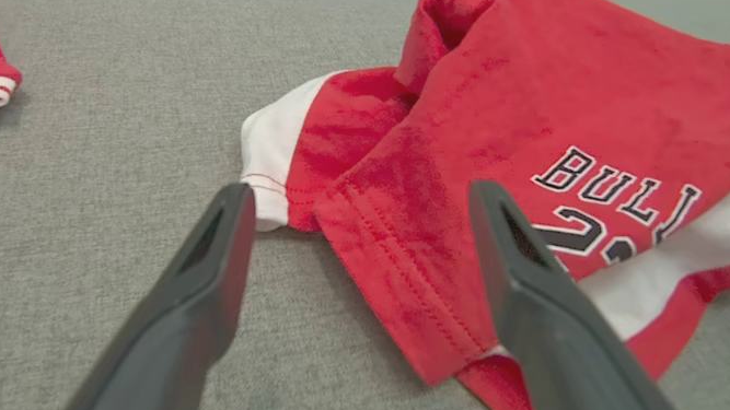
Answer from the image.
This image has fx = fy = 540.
pixel (206, 341) vs pixel (559, 34) nearer: pixel (206, 341)
pixel (616, 100) depth from viewpoint: 19.5 centimetres
the garment near (604, 103) farther than pixel (723, 184) by: 3.2 centimetres
depth to pixel (277, 89): 25.2 centimetres
pixel (661, 364) z distance from camera: 17.4 centimetres
pixel (481, 73) z distance from camera: 17.2 centimetres
